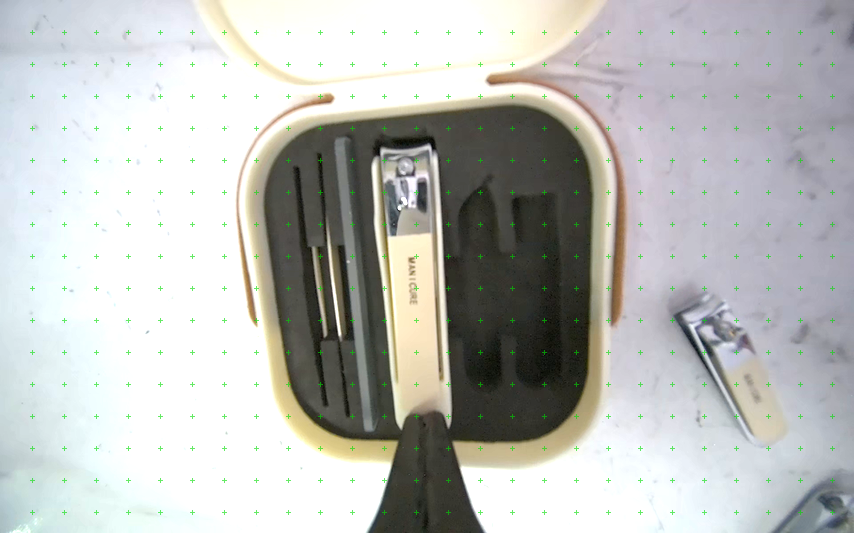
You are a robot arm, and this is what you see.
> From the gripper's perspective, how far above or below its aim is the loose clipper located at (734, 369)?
0.017 metres up
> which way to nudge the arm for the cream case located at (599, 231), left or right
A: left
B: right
B
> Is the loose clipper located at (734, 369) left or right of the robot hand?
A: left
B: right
B
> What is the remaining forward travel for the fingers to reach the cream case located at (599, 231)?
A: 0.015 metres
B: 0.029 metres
A
